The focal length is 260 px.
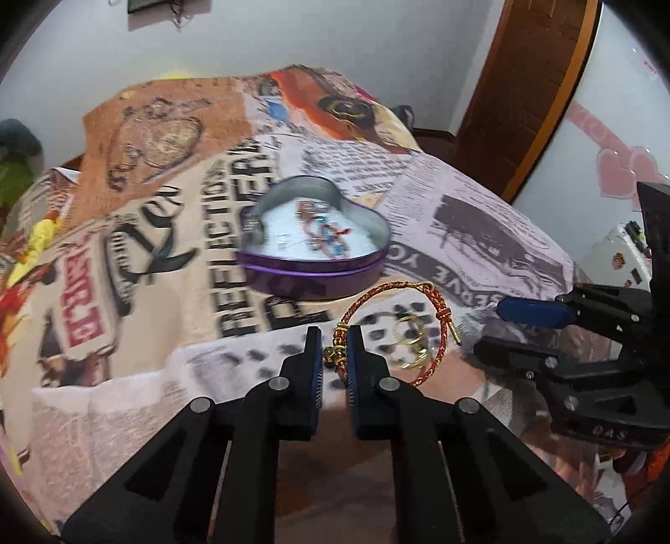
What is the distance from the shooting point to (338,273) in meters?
0.15

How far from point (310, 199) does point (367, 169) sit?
0.10m

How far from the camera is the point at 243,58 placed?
2.888 feet

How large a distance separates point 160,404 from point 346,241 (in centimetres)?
15.1

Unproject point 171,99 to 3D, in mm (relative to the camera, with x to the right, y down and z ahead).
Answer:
(-351, -363, 373)

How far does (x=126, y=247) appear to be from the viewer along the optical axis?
6.79 inches

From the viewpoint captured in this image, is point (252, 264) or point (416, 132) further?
point (416, 132)

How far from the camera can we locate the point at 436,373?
0.433 ft

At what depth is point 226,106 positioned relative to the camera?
0.40 m

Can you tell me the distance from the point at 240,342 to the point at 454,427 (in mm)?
111

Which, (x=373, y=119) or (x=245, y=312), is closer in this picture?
(x=245, y=312)

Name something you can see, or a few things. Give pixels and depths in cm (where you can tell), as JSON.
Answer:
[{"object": "newspaper-print blanket", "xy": [482, 234], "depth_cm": 22.1}, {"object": "red-and-gold braided cord bracelet", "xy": [392, 331]}]

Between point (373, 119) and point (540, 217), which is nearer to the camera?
point (373, 119)

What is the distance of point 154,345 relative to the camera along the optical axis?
0.12 meters

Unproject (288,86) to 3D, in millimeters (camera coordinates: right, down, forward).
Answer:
(-126, -488, 552)

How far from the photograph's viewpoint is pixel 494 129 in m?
1.43

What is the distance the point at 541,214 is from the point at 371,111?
34.28 inches

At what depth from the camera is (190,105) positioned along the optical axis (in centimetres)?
39.0
